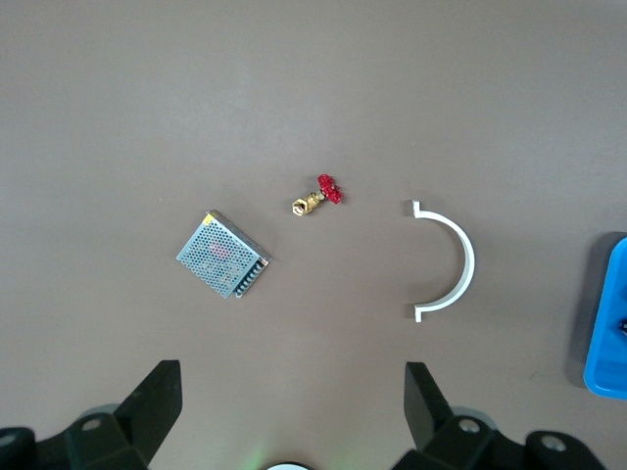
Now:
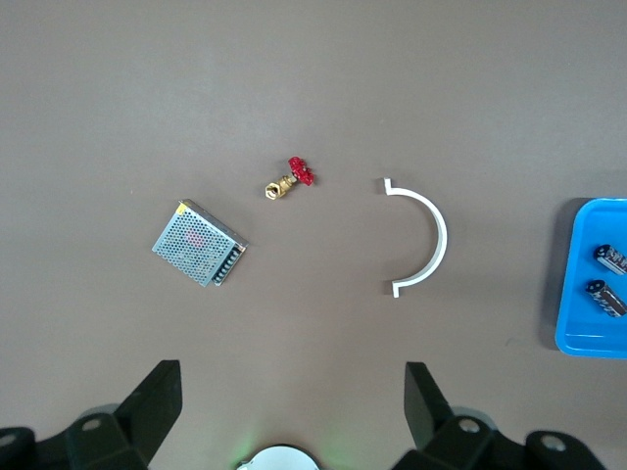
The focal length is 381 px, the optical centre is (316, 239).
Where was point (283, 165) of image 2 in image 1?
[312, 182]
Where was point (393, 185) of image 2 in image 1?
[422, 208]
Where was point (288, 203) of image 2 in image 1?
[314, 220]
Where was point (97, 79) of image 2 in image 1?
[135, 88]
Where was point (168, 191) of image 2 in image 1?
[197, 201]
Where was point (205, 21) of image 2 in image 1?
[243, 36]
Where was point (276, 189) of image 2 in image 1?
[303, 205]
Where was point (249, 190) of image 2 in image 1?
[276, 204]
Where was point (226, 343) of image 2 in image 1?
[243, 355]
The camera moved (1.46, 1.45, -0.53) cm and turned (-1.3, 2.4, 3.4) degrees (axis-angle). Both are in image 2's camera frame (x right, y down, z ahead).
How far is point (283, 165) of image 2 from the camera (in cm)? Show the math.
In image 1: (312, 182)
Lens distortion: small
Without the rotation = (312, 182) rotated by (1.3, -2.4, -3.4) degrees = (292, 174)
Parallax in x = 292 - 283 = 9 px, too small to triangulate
Depth by eye ~ 62.4 cm
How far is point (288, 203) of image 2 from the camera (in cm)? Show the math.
In image 1: (314, 220)
Lens distortion: small
Without the rotation = (314, 220) rotated by (1.3, -2.4, -3.4) degrees = (297, 212)
Parallax in x = 297 - 288 = 9 px, too small to triangulate
Depth by eye ~ 63.7 cm
